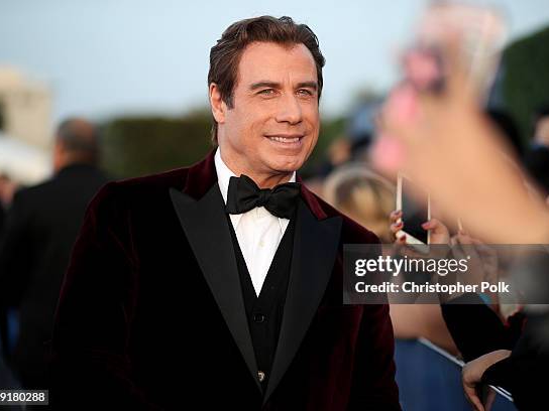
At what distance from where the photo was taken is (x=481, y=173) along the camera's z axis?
2986mm

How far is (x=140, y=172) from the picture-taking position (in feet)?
97.6

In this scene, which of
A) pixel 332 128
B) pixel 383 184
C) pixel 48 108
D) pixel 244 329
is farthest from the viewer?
pixel 48 108

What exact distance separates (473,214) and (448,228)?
4.0 inches

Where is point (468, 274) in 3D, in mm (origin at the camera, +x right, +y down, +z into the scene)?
(624, 222, 2860)

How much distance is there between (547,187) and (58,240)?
8.97ft

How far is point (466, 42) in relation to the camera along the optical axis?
9.27 feet

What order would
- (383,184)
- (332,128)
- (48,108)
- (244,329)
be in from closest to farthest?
(244,329), (383,184), (332,128), (48,108)

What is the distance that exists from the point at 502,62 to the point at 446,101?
24.4 ft

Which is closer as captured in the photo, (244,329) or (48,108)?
(244,329)

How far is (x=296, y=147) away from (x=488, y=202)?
0.78 metres

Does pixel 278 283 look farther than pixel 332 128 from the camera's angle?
No

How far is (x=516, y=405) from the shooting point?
2278 millimetres

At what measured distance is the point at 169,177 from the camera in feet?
8.78

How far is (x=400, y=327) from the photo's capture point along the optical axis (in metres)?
3.37

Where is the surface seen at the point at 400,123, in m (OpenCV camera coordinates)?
(0.58, -0.38, 4.09)

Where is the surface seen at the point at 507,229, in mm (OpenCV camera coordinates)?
(735, 75, 2812)

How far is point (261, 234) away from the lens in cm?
267

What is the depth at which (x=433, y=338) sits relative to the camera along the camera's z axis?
3150 millimetres

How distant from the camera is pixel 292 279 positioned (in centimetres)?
255

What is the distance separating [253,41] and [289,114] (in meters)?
0.24

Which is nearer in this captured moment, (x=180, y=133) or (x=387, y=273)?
(x=387, y=273)

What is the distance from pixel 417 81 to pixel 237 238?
120 cm
